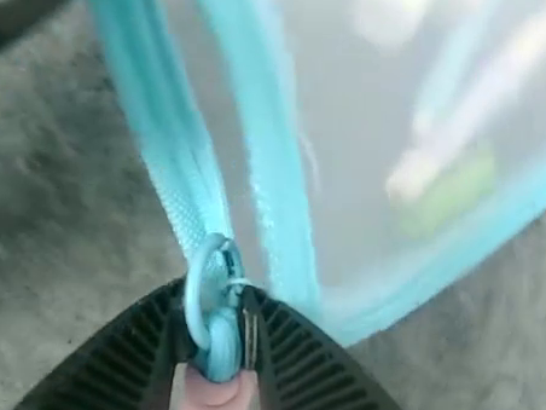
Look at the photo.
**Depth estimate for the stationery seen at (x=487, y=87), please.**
20.2 centimetres

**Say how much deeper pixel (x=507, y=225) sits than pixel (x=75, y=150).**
2.9 centimetres

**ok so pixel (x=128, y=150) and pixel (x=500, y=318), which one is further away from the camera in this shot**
Pixel (x=500, y=318)

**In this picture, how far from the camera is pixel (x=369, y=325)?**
19.6 centimetres

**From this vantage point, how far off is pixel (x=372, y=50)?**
19.1 centimetres

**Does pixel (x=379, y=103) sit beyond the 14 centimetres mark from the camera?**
Yes

